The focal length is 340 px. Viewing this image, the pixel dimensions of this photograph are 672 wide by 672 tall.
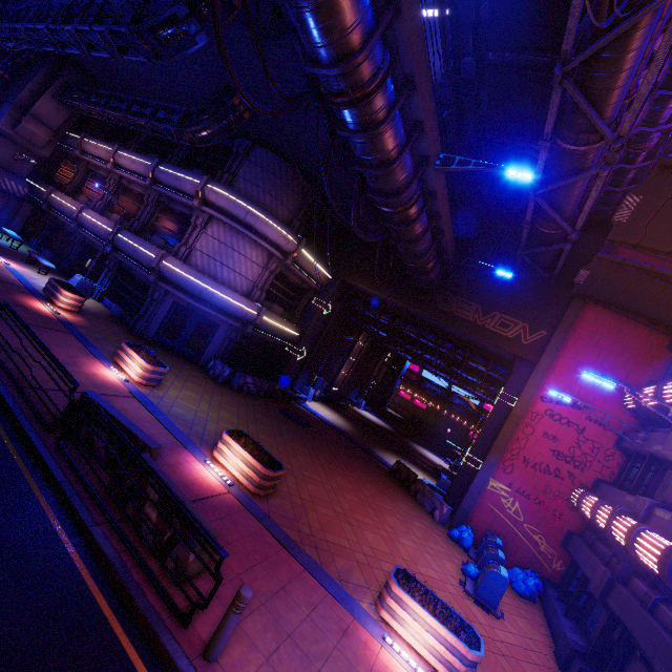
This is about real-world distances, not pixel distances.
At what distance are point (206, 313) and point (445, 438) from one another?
5561cm

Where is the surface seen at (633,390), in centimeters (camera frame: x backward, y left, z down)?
(-871, -772, 140)

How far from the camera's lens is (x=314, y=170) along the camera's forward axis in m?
18.6

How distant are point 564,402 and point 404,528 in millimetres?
9142

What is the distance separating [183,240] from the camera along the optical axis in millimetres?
18750

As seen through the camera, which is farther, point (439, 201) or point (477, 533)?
point (477, 533)

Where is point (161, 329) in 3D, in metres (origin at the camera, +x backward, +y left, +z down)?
(-18.67, 9.72, -0.38)

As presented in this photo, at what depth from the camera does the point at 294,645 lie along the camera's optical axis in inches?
229

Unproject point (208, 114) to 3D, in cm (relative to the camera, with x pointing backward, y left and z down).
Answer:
(-1571, 597, -1033)

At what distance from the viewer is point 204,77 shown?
15.6 metres

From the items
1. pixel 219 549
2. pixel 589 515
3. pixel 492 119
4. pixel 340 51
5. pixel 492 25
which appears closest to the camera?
pixel 219 549

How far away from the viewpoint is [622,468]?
13.9m

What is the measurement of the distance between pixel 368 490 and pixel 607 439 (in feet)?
34.3

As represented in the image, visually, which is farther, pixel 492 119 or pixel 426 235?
pixel 492 119

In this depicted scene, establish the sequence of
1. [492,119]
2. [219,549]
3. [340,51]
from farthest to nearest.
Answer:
[492,119], [340,51], [219,549]

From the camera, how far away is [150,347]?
1766 cm

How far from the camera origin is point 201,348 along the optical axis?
19406 mm

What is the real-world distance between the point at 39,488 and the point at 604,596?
563 inches

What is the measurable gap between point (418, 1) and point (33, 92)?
27.9 metres

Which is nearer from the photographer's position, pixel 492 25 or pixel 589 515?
pixel 589 515

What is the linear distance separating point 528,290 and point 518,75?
402 inches

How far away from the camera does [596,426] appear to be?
1456 cm

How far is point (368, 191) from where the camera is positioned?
1264 cm
